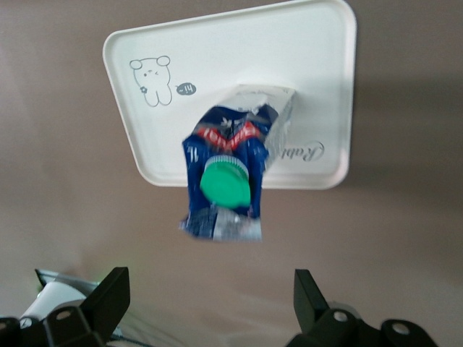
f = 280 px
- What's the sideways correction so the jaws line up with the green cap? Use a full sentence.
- To line the gripper up with the green cap, it needs to move 0.5 cm to the right.
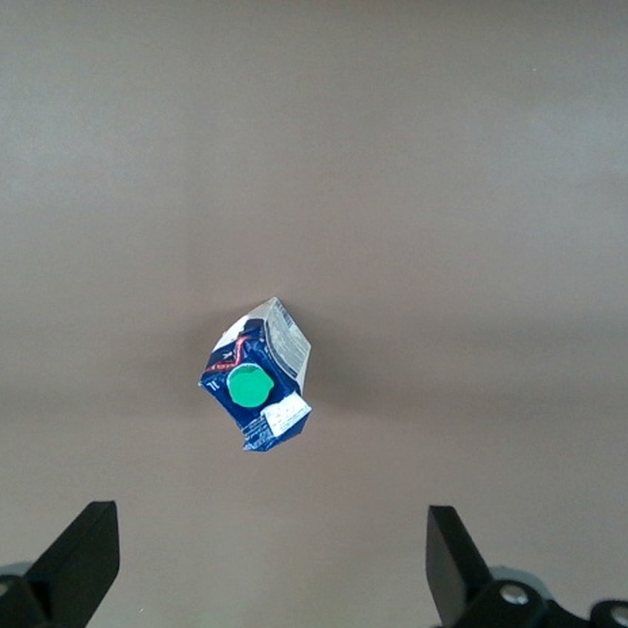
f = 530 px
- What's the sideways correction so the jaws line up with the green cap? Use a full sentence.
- To line the gripper up with the green cap, it needs to move 3.4 cm to the left.
